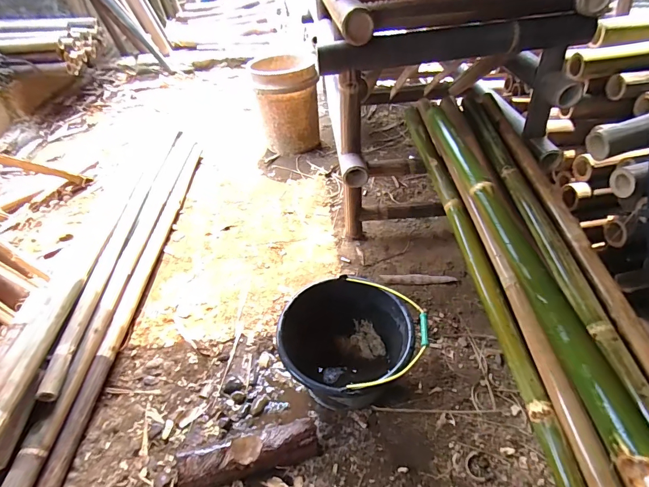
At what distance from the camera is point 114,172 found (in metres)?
1.675

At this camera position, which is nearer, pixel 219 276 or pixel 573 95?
pixel 573 95

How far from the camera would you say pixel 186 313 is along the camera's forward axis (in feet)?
3.500

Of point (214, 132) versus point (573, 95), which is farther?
point (214, 132)

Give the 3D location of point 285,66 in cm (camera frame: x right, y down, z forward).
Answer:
(-17.9, -80.1, 169.1)

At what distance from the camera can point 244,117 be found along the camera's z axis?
2098mm

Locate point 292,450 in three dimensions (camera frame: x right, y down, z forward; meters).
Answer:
(-0.065, 0.417, 0.752)

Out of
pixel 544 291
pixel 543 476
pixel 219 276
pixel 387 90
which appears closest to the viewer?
pixel 544 291

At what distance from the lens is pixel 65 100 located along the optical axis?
88.01 inches

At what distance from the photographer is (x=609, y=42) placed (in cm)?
107.1

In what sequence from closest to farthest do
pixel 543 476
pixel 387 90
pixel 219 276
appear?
pixel 543 476 → pixel 219 276 → pixel 387 90

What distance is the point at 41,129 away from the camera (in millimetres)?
1973

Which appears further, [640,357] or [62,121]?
[62,121]

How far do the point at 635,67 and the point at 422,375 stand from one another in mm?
995

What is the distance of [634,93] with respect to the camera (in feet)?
3.374

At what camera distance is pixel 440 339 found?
970mm

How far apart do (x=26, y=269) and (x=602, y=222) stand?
1691mm

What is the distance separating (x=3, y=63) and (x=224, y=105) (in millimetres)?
1071

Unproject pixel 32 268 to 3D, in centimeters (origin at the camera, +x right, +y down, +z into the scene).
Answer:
(-90.6, 7.8, 115.5)

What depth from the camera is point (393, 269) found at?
1141 millimetres

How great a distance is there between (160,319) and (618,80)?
1440 mm

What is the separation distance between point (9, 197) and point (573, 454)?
214.5cm

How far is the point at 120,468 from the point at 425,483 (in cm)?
61.4
